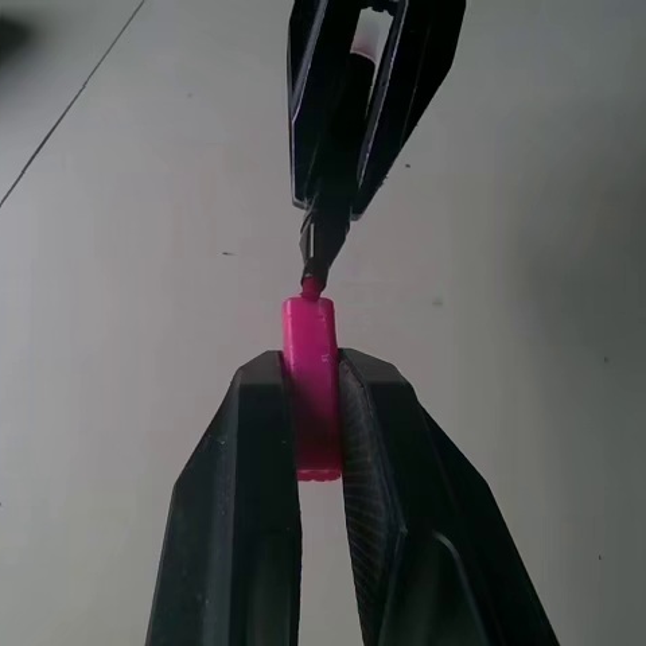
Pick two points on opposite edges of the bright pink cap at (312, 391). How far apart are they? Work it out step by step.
Actual size ≈ 3.4 cm
Endpoints: (307, 295), (317, 480)
Size in pixels = √((317 - 307)² + (480 - 295)²) = 185 px
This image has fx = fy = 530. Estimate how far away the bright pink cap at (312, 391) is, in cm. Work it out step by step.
Distance from the camera = focal length × actual size / size in pixels = 530 × 3.4 / 185 = 9.7 cm
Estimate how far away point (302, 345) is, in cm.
9.6
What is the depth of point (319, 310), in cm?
10.0
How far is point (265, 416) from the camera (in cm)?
7.3
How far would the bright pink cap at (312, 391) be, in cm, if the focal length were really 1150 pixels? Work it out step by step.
Distance from the camera = focal length × actual size / size in pixels = 1150 × 3.4 / 185 = 21.1 cm
